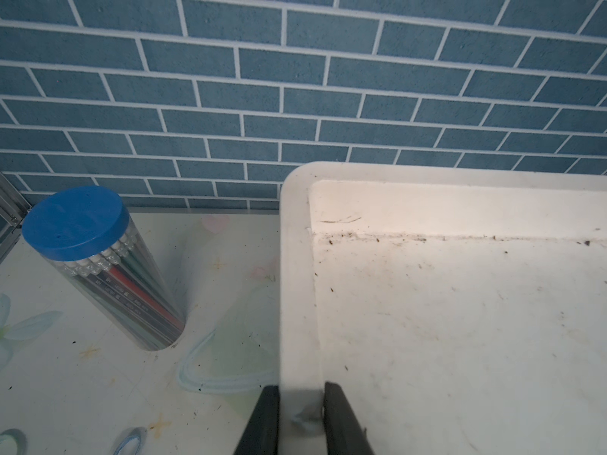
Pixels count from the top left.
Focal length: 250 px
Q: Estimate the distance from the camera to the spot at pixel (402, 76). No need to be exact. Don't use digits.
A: thirty-seven centimetres
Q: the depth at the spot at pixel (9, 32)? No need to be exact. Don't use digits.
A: thirty-two centimetres
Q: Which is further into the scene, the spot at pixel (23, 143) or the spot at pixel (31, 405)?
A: the spot at pixel (23, 143)
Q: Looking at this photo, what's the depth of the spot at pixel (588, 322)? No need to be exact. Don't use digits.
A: thirteen centimetres
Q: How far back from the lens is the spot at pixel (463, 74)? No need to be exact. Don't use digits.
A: thirty-eight centimetres
